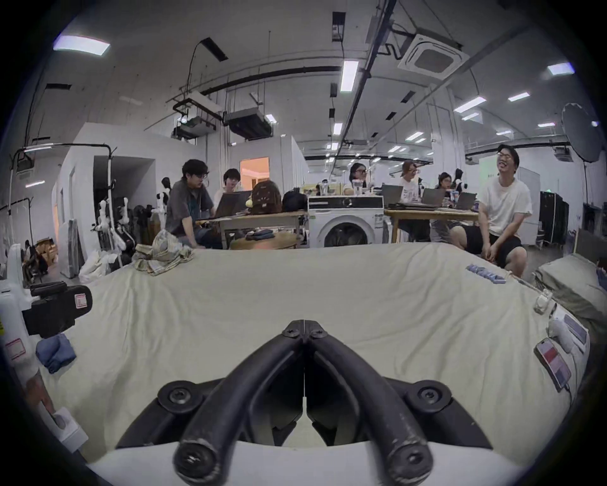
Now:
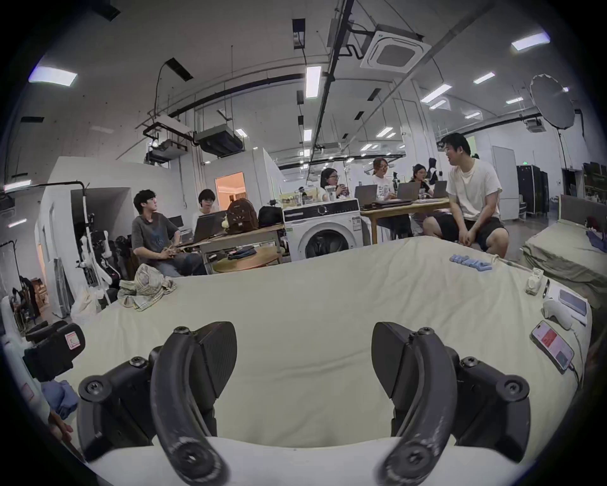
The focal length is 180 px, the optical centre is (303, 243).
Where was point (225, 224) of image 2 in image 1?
[249, 203]
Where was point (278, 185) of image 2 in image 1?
[302, 175]
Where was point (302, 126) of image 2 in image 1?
[332, 119]
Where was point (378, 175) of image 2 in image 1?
[405, 178]
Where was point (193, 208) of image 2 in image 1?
[215, 185]
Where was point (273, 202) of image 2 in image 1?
[297, 190]
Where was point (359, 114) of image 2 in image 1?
[391, 114]
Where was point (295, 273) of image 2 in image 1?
[312, 260]
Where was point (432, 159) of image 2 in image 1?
[458, 171]
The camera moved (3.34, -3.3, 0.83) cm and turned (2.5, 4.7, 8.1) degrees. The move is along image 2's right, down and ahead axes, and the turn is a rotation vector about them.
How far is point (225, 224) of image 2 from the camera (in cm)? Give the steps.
In image 1: (249, 203)
Lens distortion: small
Without the rotation = (249, 203) rotated by (-2.5, -4.7, -8.1) degrees = (228, 219)
Shift in y = 219 − 224 = -5 px, too small to triangulate
Depth ≈ 128.7 cm
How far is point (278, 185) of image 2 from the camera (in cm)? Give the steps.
In image 1: (302, 175)
Lens distortion: small
Without the rotation = (302, 175) rotated by (-2.5, -4.7, -8.1) degrees = (278, 185)
Shift in x = 278 − 278 = 0 px, too small to triangulate
Depth ≈ 712.1 cm
